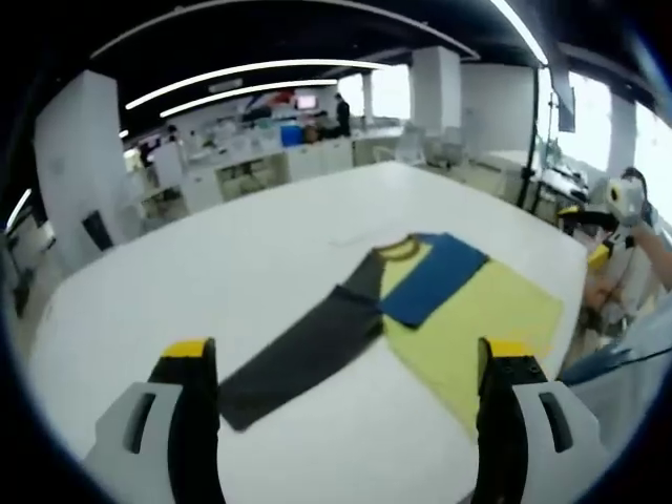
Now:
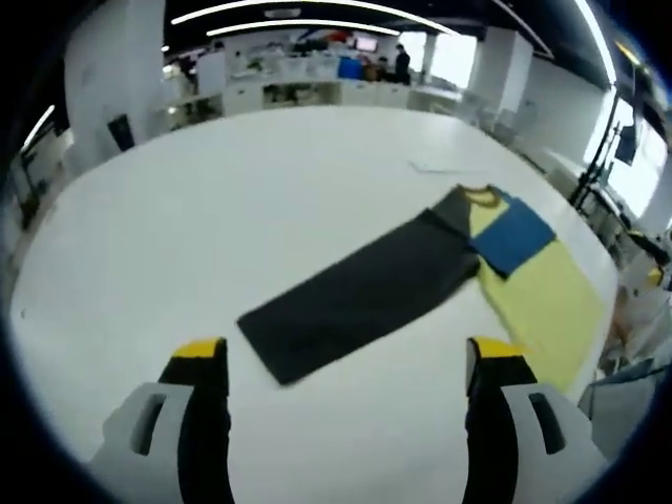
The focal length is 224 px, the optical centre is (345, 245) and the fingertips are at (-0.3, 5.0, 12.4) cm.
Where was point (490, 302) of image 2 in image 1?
[398, 355]
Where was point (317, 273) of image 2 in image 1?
[255, 357]
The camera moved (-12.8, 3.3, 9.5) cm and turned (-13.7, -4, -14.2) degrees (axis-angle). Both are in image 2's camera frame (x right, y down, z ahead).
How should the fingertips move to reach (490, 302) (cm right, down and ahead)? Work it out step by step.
In image 1: (398, 355)
Lens distortion: too large to triangulate
Depth ≈ 24.7 cm
Right of the camera ≈ 19.6 cm
Down from the camera ≈ 7.7 cm
From the fingertips = (right, down, depth) − fingertips = (19.6, 7.7, 24.7) − (-0.3, 5.0, 12.4) = (19.9, 2.7, 12.3) cm
Is that point where the fingertips would close? no
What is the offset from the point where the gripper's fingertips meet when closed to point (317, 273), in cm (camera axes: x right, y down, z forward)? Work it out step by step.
In image 1: (255, 357)
Lens distortion: too large to triangulate
Depth ≈ 25.9 cm
Right of the camera = (x − centre x) × depth ÷ focal length = (317 − 345) × 25.9 ÷ 224 = -3.2 cm
Down from the camera = (y − centre y) × depth ÷ focal length = (273 − 245) × 25.9 ÷ 224 = 3.2 cm
From the fingertips = (right, down, depth) − fingertips = (-3.2, 3.2, 25.9) − (-0.3, 5.0, 12.4) = (-2.9, -1.8, 13.5) cm
Is that point where the fingertips would close? no
